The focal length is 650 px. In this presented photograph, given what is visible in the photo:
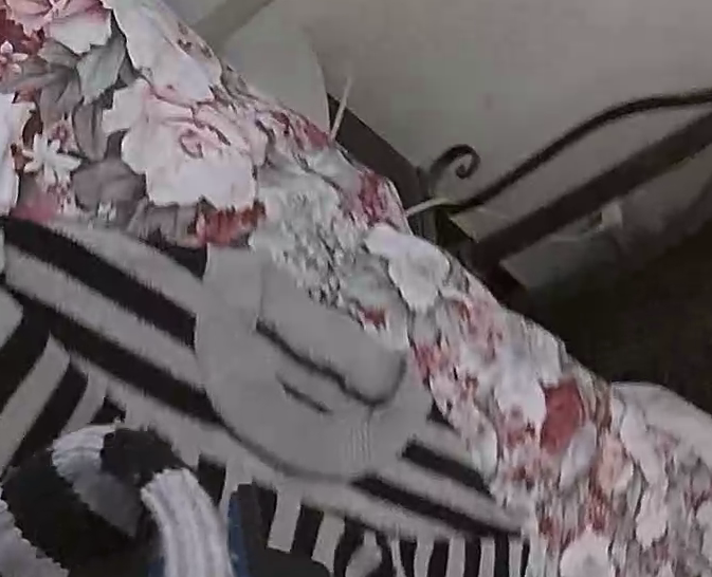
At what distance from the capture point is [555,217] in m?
0.687

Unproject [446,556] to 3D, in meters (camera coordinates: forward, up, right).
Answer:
(0.326, -0.140, 0.054)

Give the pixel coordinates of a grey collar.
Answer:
[299,371]

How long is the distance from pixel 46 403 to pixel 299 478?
0.118m

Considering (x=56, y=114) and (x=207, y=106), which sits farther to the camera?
(x=207, y=106)

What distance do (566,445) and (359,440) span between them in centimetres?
21.8

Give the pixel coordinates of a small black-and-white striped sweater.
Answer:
(36,371)

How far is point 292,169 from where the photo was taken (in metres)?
0.331

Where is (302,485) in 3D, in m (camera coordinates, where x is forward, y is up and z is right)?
(0.272, -0.085, -0.022)

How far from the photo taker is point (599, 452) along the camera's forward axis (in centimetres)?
49.2

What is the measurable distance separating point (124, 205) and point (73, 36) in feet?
0.293

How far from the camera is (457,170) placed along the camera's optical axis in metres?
0.859

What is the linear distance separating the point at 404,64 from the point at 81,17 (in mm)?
619

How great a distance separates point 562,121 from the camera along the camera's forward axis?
889mm

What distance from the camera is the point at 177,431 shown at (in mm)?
236

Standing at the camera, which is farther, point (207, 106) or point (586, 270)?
point (586, 270)

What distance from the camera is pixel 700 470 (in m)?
0.640

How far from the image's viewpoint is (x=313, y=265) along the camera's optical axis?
0.308m
